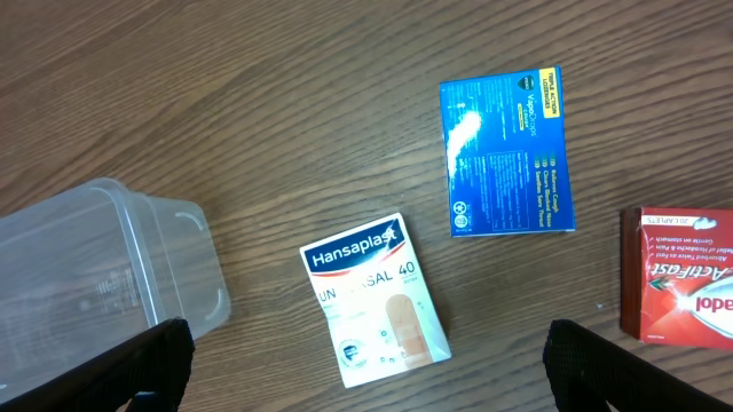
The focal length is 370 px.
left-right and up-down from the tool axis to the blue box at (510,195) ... right by 4 in, down by 1 in
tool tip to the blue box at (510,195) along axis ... 6 in
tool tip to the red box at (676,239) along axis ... 5 in
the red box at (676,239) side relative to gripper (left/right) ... right
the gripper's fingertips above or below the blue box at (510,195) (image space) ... below
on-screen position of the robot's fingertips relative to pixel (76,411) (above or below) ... above
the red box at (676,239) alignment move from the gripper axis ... right by 8 in, down by 2 in
